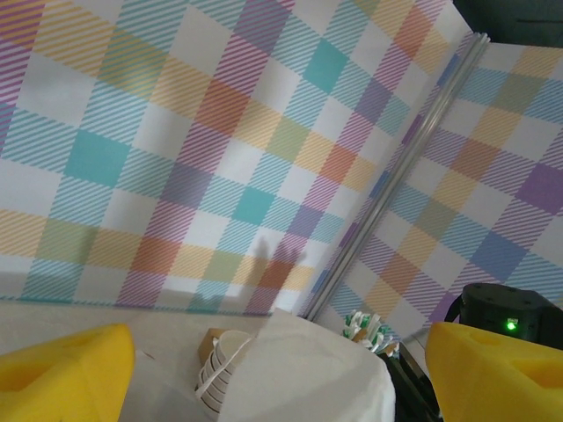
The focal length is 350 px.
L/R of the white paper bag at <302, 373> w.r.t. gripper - Right
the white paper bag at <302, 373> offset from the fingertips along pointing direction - 0.08 meters
